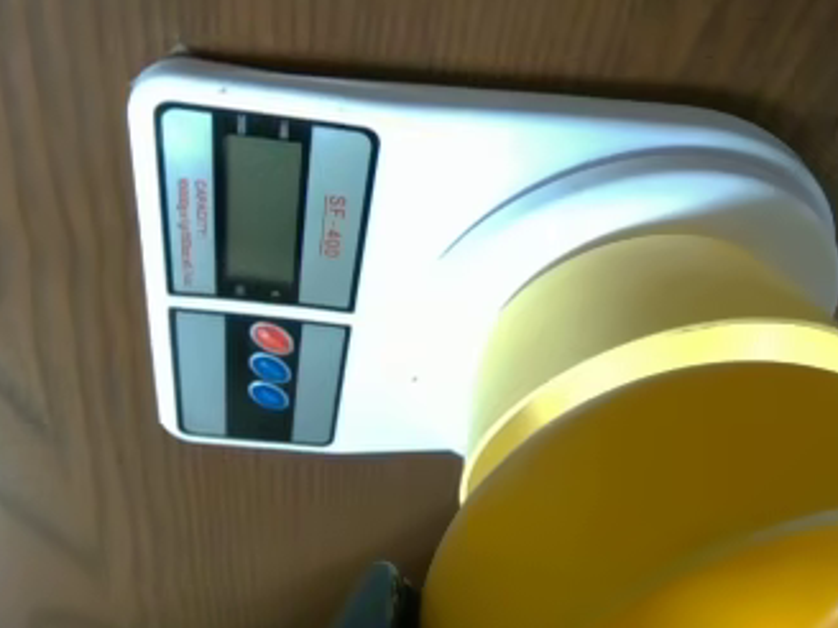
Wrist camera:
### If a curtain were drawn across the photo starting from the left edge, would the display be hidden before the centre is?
yes

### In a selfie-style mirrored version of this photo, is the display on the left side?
no

